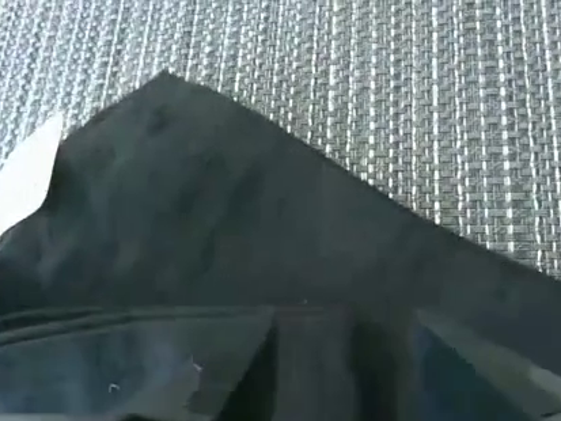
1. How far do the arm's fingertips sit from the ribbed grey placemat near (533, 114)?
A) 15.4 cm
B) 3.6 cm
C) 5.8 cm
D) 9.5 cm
D
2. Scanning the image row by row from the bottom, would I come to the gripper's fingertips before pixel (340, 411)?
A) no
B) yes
A
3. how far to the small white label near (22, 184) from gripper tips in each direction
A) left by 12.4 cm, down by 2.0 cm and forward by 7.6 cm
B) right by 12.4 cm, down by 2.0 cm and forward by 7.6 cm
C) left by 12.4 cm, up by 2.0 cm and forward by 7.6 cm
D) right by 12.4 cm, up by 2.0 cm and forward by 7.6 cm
C
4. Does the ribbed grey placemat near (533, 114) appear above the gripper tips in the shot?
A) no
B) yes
B
